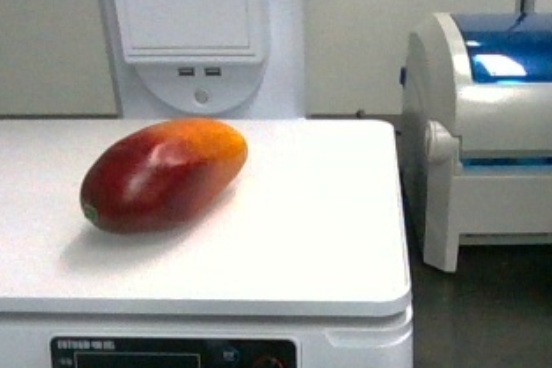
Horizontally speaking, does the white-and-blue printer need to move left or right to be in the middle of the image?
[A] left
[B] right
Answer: A
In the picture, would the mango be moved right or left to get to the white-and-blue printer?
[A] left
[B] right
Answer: B
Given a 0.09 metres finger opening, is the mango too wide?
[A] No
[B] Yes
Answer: A
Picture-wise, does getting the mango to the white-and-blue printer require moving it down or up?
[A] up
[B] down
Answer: A
